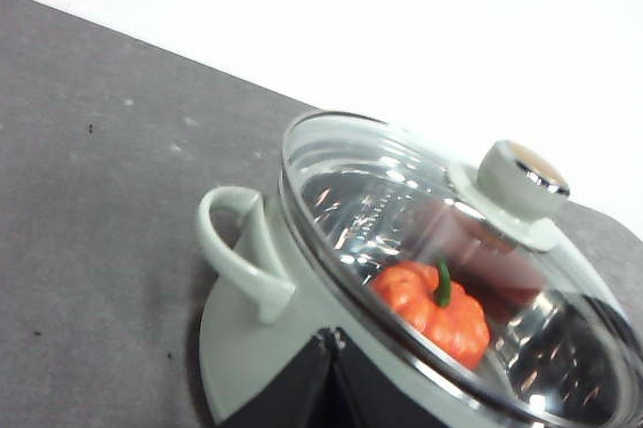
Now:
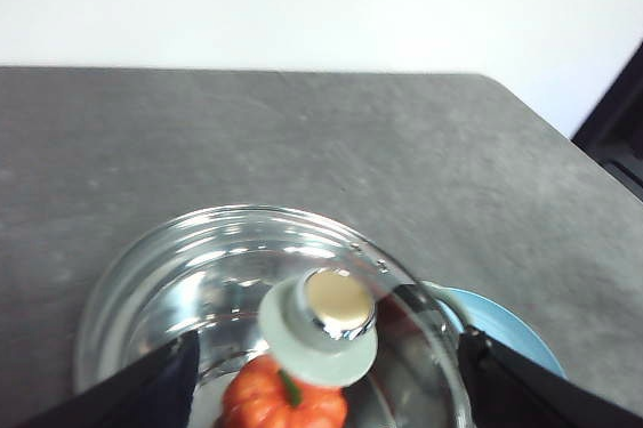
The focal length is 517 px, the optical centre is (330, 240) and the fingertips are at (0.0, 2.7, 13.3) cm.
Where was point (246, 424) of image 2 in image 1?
[394, 298]
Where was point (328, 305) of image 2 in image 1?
[527, 160]
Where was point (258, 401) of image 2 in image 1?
[407, 285]
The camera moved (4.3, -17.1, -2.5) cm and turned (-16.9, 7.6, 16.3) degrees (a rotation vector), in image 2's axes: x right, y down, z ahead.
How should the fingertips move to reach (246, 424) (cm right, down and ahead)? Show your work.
In image 1: (394, 298)
Lens distortion: small
Without the rotation = (394, 298) rotated by (16.9, -7.6, -16.3) degrees = (318, 135)
Parallax in y = 135 - 424 = -289 px
Pixels from centre = 135 - 240 = -105 px
Depth = (focal length · move down - pixels from centre · move ahead) / parallax = (517 · (-17.1) - (-105) · (-2.5)) / (-289) = (-8840.7 - 262.5) / (-289) = -9103.2 / (-289) = 31.5 cm
Right of the camera = (x - centre x) · depth / focal length = (246 - 330) · 31.5 / 517 = -5.1 cm
Down from the camera = (y - centre y) · depth / focal length = (424 - 240) · 31.5 / 517 = 11.2 cm
From the fingertips = (right, down, depth) - fingertips = (-5.1, 11.2, 31.5) - (0.0, 2.7, 13.3) = (-5.1, 8.5, 18.2) cm
Between the fingers? no
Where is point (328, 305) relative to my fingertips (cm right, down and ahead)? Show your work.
In image 1: (527, 160)
Lens distortion: small
Without the rotation = (527, 160) rotated by (16.9, -7.6, -16.3) degrees = (415, -49)
Parallax in y = -49 - 305 = -354 px
Pixels from centre = -49 - 240 = -289 px
Depth = (focal length · move down - pixels from centre · move ahead) / parallax = (517 · (-17.1) - (-289) · (-2.5)) / (-354) = (-8840.7 - 722.5) / (-354) = -9563.2 / (-354) = 27.0 cm
Right of the camera = (x - centre x) · depth / focal length = (328 - 330) · 27.0 / 517 = -0.1 cm
Down from the camera = (y - centre y) · depth / focal length = (305 - 240) · 27.0 / 517 = 3.4 cm
From the fingertips = (right, down, depth) - fingertips = (-0.1, 3.4, 27.0) - (0.0, 2.7, 13.3) = (-0.1, 0.7, 13.7) cm
Between the fingers? no
